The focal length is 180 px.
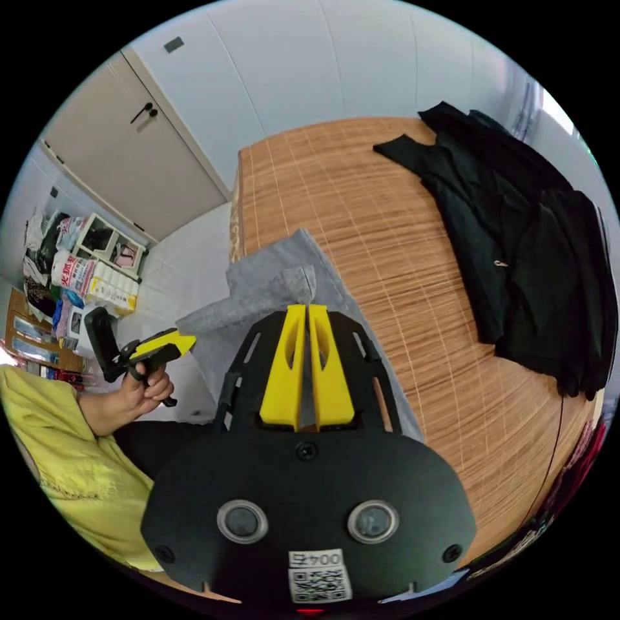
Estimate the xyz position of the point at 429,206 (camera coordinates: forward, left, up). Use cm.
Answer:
(26.9, -23.9, 21.1)

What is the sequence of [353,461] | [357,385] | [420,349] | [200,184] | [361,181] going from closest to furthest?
[353,461] < [357,385] < [420,349] < [361,181] < [200,184]

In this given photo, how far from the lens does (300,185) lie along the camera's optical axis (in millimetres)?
334

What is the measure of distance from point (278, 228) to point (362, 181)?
0.695 feet

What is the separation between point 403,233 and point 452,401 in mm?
278

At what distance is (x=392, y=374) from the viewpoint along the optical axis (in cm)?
21.0

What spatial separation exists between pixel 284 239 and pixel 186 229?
164.1 centimetres

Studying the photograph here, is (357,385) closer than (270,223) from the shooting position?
Yes

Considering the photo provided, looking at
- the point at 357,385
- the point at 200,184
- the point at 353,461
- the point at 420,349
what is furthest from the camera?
the point at 200,184

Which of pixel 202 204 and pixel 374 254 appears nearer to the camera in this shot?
pixel 374 254

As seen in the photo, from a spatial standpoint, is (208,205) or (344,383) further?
(208,205)

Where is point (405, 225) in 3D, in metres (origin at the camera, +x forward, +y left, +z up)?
(0.268, -0.173, 0.158)

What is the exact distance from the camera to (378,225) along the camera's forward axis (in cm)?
27.7

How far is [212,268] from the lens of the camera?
1.15m

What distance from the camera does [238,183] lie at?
385mm

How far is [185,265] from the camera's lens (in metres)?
1.23

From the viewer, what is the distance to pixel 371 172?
0.31 metres

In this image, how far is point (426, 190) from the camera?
279 mm

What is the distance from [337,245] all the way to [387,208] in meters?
0.13

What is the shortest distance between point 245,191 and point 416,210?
389mm

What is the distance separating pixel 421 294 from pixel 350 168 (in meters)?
0.33

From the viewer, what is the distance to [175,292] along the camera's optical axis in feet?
3.89

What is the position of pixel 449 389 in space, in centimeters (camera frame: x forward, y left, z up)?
(19.4, -20.1, -10.7)
